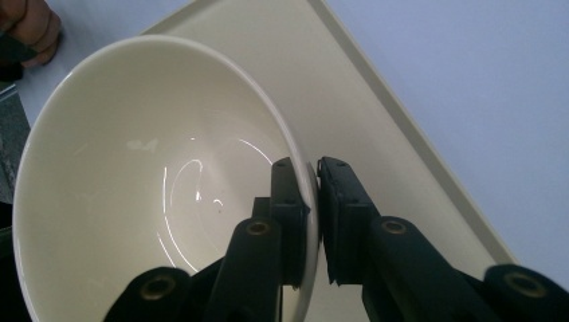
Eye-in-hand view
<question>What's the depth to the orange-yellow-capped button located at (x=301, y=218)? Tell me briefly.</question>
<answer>I can't answer that: there isn't an orange-yellow-capped button in the photo.</answer>
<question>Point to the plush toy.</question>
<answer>I don't see a plush toy.</answer>
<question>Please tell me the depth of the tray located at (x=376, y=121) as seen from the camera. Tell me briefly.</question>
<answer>It's 232 millimeters away.</answer>
